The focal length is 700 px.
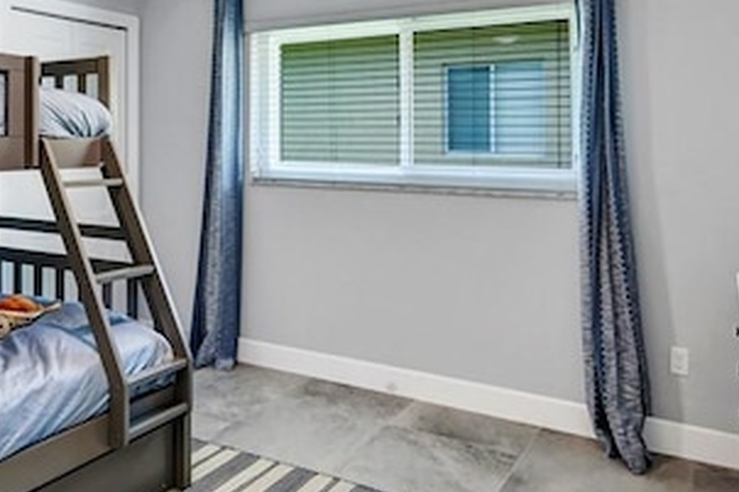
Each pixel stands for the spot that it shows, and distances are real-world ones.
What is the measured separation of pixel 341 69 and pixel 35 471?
2413 millimetres

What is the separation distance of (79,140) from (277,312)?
5.72 ft

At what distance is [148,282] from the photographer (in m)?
2.54

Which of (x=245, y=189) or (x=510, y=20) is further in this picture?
(x=245, y=189)

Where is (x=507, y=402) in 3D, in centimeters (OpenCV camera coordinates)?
(60, 68, 340)

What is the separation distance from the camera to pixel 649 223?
3.03 m

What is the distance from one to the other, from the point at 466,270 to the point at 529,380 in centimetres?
54

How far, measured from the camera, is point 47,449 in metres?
2.04

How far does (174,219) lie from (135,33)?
116 cm

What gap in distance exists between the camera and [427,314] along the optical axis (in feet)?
11.5

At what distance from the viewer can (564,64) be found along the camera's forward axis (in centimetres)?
316

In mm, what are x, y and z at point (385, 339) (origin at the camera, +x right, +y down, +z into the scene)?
(57, 443, 3621)

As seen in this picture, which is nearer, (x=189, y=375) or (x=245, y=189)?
(x=189, y=375)

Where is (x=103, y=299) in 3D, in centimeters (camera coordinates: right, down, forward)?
(-98, 19, 249)

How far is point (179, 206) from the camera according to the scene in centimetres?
403

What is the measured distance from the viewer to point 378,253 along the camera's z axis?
3.58 m

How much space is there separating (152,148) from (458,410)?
2.24m

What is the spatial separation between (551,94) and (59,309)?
7.46ft

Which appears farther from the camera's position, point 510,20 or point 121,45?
point 121,45

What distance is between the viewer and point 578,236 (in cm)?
312

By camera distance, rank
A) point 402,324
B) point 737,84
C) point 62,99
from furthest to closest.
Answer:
point 402,324, point 737,84, point 62,99

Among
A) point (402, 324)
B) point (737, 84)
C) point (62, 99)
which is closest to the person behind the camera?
point (62, 99)

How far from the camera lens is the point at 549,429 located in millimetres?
3305
